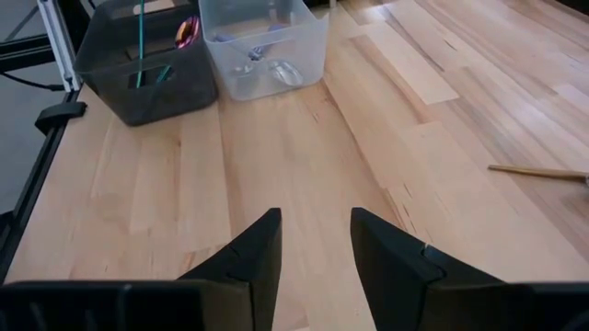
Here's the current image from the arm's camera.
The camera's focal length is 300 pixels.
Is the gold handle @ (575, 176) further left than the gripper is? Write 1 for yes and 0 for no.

0

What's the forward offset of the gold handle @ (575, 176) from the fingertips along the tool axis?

14.5 cm

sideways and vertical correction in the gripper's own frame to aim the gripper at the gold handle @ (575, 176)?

right: 23.8 cm / down: 4.3 cm

